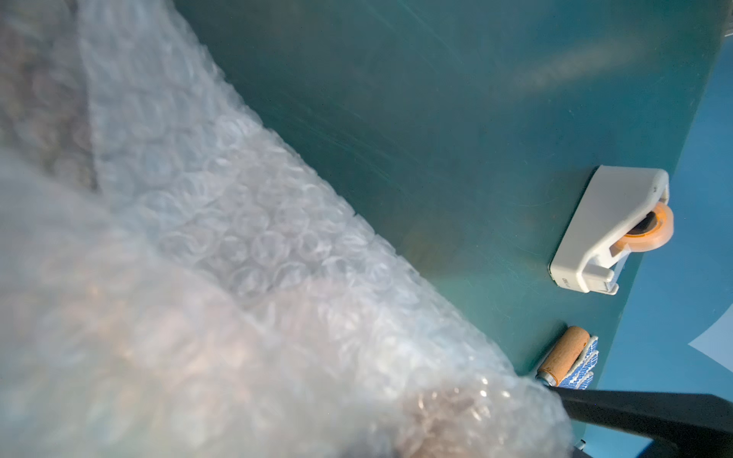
measured depth of pixel (x=597, y=163): 25.2 centimeters
Euclidean pixel (x=569, y=324)–pixel (x=401, y=229): 30.8 centimeters
pixel (x=569, y=324) distance to camera: 31.7 centimeters
est. distance pixel (x=196, y=35) to pixel (x=597, y=163): 33.1 centimeters
pixel (x=603, y=260)–pixel (x=375, y=139) distance: 24.4 centimeters
pixel (x=375, y=139) distance from viewpoint: 12.5 centimeters
camera range to pixel (x=196, y=35): 8.4 centimeters
